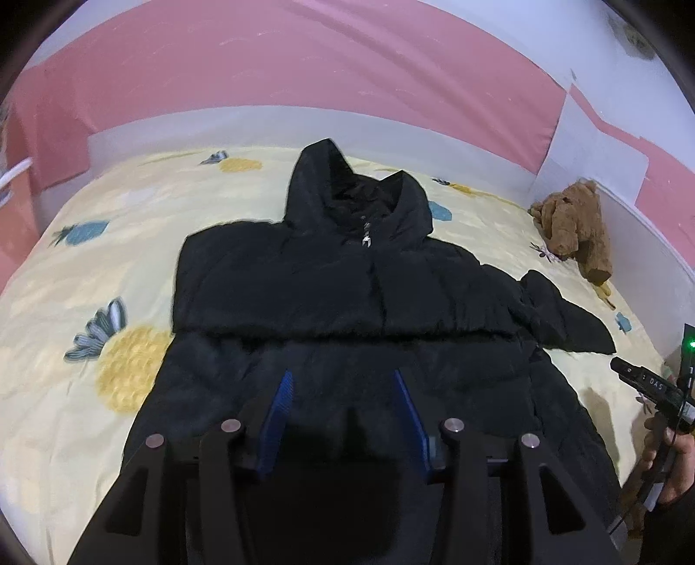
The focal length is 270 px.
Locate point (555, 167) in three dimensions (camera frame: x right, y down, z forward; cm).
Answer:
(89.8, -57.1, 76.4)

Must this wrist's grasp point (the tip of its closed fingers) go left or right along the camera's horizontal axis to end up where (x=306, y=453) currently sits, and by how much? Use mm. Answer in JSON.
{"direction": "left", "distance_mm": 26}

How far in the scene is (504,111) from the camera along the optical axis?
633mm

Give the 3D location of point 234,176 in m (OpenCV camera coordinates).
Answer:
(-0.262, -0.299, 0.551)

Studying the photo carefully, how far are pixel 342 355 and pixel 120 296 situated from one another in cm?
29.4

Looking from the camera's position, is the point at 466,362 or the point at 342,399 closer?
the point at 342,399

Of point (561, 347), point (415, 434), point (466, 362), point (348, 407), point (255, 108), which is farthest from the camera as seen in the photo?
point (255, 108)

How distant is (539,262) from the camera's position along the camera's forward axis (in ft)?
2.04

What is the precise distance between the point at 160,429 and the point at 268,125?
782mm

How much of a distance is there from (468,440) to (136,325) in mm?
321

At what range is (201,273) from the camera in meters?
0.24

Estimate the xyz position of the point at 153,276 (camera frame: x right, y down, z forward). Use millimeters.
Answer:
(-262, -35, 300)

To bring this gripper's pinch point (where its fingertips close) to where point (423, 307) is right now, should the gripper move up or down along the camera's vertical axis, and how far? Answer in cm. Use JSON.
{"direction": "up", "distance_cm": 2.9}

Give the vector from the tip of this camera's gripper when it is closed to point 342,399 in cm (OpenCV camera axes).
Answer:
(-0.2, 4.2, 7.1)

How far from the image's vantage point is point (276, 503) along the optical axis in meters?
0.13

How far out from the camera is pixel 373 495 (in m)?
0.15

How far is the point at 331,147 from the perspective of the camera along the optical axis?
428mm

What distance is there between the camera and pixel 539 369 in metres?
0.27

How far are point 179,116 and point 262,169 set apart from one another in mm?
356

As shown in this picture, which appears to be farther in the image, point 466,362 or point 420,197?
point 420,197

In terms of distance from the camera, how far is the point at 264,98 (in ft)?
1.86

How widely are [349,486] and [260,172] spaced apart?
660mm

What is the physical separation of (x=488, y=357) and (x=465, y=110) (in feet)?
2.68

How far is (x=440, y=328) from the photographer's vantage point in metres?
0.27

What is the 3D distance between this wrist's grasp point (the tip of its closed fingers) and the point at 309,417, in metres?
0.08

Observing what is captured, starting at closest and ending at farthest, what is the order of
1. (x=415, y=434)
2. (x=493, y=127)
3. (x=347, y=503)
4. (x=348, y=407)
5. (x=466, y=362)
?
(x=415, y=434) < (x=347, y=503) < (x=348, y=407) < (x=466, y=362) < (x=493, y=127)
